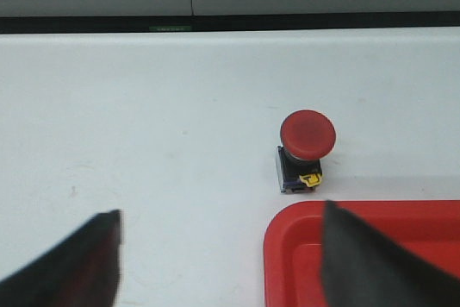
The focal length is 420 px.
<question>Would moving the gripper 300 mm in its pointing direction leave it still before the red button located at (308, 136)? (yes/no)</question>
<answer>No</answer>
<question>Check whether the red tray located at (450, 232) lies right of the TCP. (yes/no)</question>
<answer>Yes</answer>
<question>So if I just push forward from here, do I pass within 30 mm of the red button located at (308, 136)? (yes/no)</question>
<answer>No</answer>
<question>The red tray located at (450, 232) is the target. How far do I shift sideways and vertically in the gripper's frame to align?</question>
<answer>The in-plane displacement from the gripper axis to the red tray located at (450, 232) amounts to 16.6 cm to the right and 9.4 cm down.</answer>
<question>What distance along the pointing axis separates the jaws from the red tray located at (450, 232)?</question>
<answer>That'd be 16.1 cm.</answer>
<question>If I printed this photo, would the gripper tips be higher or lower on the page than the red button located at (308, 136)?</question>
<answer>In the photo, the gripper tips appear lower than the red button located at (308, 136).</answer>
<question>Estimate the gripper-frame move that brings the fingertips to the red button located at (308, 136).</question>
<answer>The gripper should go 6.3 cm to the right, 2.5 cm down and 16.8 cm forward.</answer>
